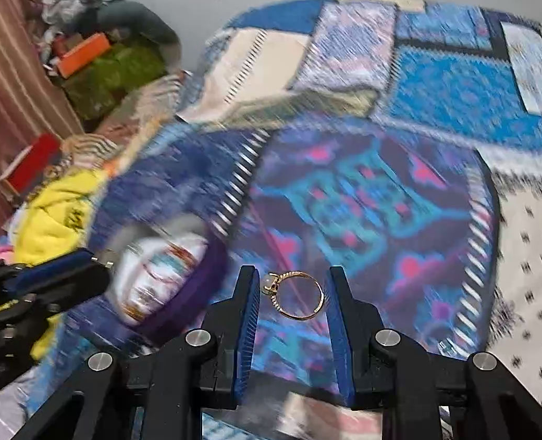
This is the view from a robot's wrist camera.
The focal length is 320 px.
Operator: What depth would a depth sensor at the camera report for the box seen at (x=167, y=276)?
Robot: 22 cm
Operator: Length of the straight line joining the spot at (x=501, y=300) and the box seen at (x=167, y=276)?
Robot: 23 cm
Operator: How far from the camera would you say the patchwork bedspread seen at (x=402, y=192) is?
Robot: 23 cm
Operator: Could you estimate how far the spot at (x=150, y=295) is from the camera?
Robot: 21 cm
Operator: How far apart, point to point, are the small stone seen at (x=295, y=294) and the spot at (x=509, y=215)?
Robot: 16 cm
Operator: From the camera, how far is the spot at (x=76, y=215)?
Robot: 49 cm
Operator: Tell me how far into the scene the spot at (x=323, y=75) sits, measured from the camera.
Robot: 51 cm
